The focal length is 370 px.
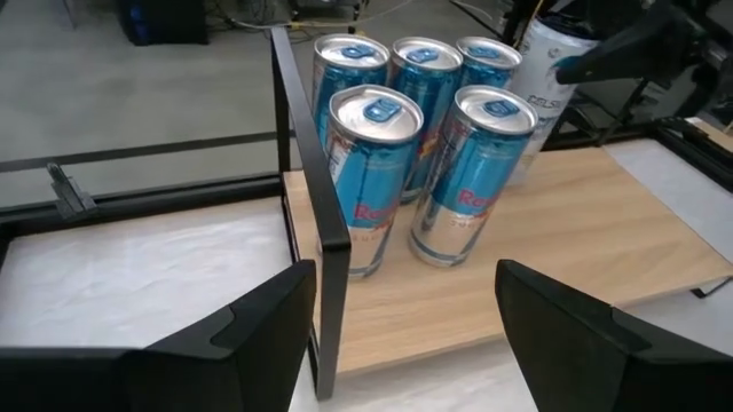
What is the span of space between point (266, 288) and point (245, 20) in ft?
9.663

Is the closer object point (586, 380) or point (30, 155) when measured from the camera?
point (586, 380)

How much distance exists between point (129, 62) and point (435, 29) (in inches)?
91.73

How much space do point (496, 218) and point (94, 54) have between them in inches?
99.47

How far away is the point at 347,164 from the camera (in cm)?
19.5

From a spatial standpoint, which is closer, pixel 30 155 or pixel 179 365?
pixel 179 365

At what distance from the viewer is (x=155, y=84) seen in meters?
1.933

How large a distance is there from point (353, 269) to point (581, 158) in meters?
0.336

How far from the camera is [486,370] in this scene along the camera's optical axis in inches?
11.54

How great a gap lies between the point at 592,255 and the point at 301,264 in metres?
0.320

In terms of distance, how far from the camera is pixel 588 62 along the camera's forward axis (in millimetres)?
268

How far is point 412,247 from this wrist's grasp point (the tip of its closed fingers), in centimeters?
19.3

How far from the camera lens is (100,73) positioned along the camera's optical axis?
1925mm

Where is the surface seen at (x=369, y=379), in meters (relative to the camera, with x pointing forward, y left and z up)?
(0.276, 0.000, -0.126)

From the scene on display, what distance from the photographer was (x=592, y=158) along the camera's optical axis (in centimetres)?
44.5

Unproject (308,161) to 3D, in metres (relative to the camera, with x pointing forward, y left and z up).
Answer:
(0.154, 0.025, 0.020)

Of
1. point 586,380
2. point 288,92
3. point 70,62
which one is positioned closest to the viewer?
point 586,380

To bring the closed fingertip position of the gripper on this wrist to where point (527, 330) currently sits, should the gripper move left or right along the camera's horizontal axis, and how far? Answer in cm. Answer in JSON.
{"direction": "right", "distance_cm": 2.7}

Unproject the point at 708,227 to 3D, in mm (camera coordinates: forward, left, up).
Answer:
(458, -423, -21)

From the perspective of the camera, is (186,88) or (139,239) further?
(186,88)

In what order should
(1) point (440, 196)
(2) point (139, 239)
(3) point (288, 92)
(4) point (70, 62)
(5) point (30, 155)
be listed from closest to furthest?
(3) point (288, 92) < (1) point (440, 196) < (2) point (139, 239) < (5) point (30, 155) < (4) point (70, 62)

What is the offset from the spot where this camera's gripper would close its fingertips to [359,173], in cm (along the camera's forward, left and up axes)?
(8.7, 1.6, 3.8)

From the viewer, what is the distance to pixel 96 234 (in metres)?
0.328

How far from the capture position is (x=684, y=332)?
34.5 centimetres

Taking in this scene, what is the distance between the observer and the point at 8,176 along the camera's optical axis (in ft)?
4.573

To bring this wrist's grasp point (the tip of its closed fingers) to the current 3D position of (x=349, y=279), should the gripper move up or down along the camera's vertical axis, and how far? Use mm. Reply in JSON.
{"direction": "down", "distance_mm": 32}

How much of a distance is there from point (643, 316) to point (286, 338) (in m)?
0.398
